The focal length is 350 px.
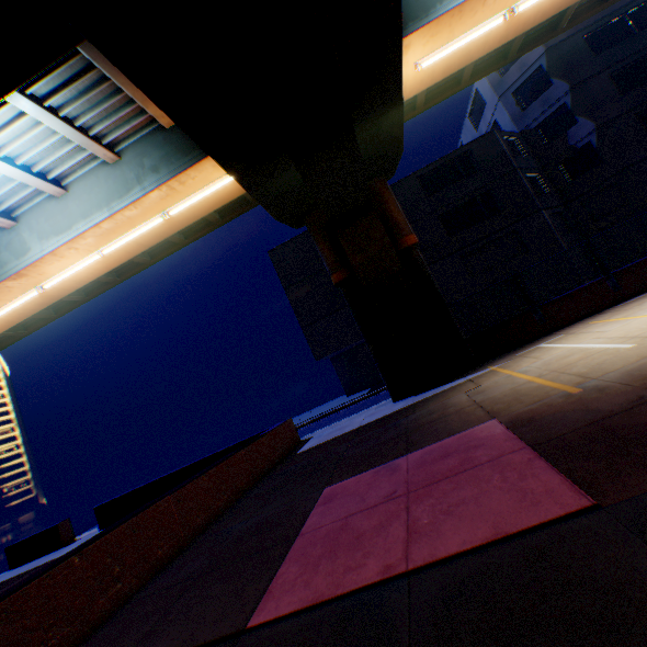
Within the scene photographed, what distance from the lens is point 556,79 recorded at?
2149 cm

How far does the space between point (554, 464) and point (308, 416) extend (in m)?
24.0

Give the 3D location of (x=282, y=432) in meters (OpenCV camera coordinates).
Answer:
(-1.38, 3.71, 12.09)

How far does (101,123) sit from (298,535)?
31.6ft

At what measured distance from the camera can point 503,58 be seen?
1211 cm

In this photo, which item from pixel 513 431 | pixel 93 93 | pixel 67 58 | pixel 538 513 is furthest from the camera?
pixel 93 93

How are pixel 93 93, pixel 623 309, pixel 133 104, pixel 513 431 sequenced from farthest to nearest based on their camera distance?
pixel 623 309 → pixel 133 104 → pixel 93 93 → pixel 513 431

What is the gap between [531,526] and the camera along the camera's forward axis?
2627 millimetres

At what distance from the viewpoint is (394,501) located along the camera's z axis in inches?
164

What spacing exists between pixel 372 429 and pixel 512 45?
13295 mm

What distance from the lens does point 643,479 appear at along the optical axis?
2.53 m

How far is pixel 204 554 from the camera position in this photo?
18.1 ft

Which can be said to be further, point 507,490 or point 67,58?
point 67,58

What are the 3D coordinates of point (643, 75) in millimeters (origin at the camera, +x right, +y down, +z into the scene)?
(19625, -15222, 20621)

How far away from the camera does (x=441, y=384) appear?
36.4ft

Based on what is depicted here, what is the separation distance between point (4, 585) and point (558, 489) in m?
16.7

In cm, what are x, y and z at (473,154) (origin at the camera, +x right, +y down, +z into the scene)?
(966, -1090, 2206)

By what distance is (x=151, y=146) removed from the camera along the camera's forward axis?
8.87m

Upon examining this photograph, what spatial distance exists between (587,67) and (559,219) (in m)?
9.13

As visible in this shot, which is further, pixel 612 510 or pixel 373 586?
pixel 373 586

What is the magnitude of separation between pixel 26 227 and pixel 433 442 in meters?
11.5

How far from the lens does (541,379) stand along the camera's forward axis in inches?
249

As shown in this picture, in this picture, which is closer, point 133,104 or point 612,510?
point 612,510
